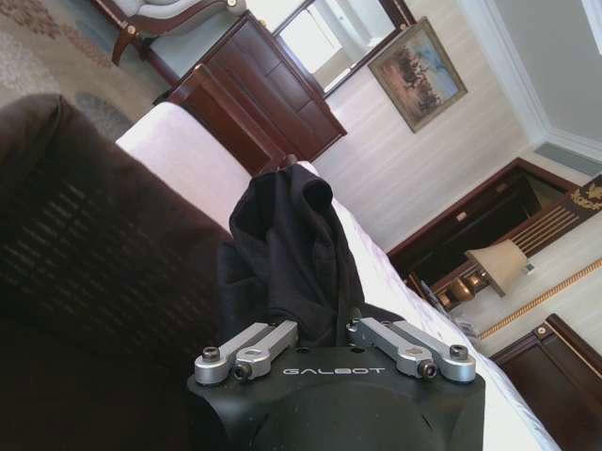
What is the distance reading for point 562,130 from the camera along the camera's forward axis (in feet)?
11.593

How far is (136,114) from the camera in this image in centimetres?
212.2

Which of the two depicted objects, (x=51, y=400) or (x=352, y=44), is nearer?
(x=51, y=400)

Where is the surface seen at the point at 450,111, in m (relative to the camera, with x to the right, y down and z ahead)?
(1.412, -1.142, 3.528)

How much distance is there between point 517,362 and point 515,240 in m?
1.096

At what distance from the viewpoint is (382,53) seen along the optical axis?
10.478 feet

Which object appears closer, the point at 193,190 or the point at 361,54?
the point at 193,190

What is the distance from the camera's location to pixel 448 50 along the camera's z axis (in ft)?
10.695

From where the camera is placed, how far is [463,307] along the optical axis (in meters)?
3.090

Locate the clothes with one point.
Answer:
(287, 243)

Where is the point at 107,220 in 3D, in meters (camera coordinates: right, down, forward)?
(-0.169, -0.009, 0.322)

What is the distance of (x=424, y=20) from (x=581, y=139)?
5.919 ft

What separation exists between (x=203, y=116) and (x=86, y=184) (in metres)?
2.649

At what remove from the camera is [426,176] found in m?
3.824

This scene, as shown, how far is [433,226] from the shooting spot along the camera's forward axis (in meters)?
3.967

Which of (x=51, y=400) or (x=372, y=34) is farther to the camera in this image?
(x=372, y=34)

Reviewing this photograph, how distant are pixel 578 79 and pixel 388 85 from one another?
4.794ft

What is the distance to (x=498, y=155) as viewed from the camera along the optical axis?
3.801 meters
